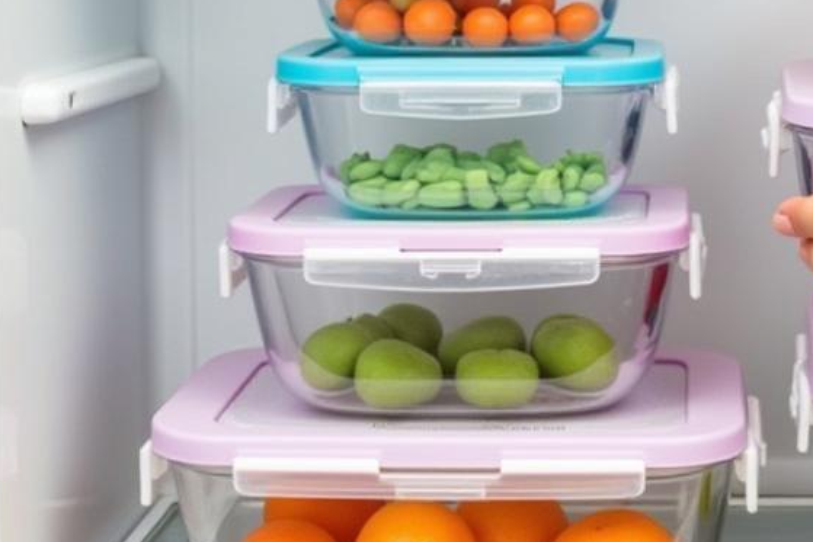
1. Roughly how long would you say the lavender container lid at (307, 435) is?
0.29 m.
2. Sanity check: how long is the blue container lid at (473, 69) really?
close to 0.19 m
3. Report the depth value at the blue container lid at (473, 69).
Somewhere near 1.60 m.
